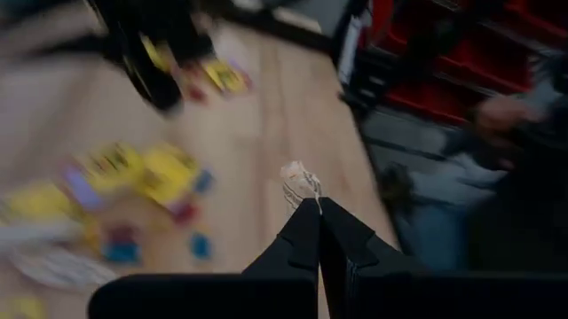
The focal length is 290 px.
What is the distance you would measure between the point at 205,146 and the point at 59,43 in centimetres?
21.1

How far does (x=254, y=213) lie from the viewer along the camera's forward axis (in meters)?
0.364

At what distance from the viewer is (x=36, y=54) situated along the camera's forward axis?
0.206m

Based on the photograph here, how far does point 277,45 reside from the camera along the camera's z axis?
2.206 feet

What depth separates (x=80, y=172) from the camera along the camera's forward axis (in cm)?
30.0

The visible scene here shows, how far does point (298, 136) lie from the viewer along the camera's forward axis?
493 millimetres

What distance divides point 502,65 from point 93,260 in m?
2.455

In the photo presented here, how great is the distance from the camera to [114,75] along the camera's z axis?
16.64 inches

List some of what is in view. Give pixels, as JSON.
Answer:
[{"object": "pale candy", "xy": [301, 182]}]

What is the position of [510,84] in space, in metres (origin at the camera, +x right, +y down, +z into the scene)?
(1.483, -0.512, 1.875)

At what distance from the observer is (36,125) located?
33.0 cm

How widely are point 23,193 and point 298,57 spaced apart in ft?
1.858

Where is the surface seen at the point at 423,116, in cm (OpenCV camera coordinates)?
(102.5, -34.0, 213.0)

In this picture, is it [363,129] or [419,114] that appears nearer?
[363,129]

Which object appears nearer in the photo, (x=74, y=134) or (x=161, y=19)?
(x=161, y=19)

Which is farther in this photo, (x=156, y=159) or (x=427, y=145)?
(x=427, y=145)

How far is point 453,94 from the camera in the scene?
82.47 inches

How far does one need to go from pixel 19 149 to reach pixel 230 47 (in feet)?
1.311
